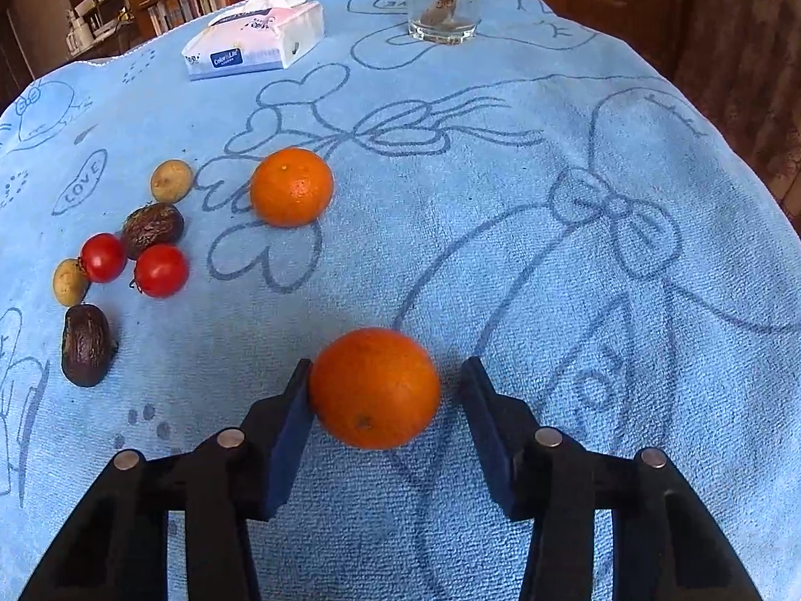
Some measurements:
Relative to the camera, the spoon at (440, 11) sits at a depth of 27.4 cm.
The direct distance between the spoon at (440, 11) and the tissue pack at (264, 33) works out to 15.9 cm.
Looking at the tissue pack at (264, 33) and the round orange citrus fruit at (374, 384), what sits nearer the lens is the round orange citrus fruit.
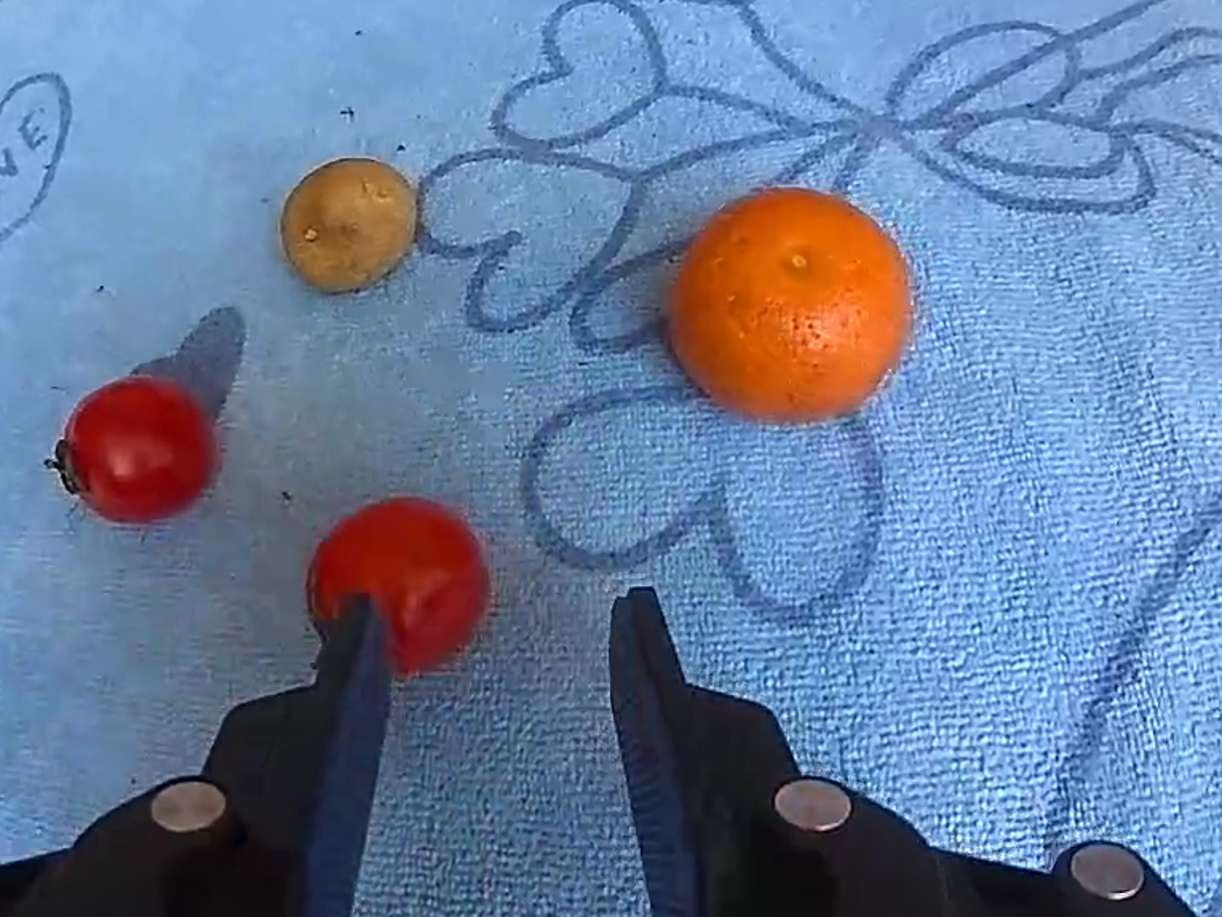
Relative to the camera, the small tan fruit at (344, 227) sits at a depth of 19.2 cm.
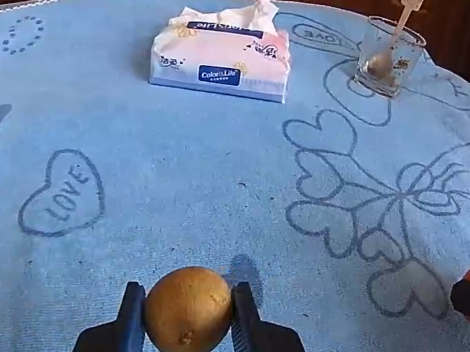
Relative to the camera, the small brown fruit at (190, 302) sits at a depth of 10.8 cm.
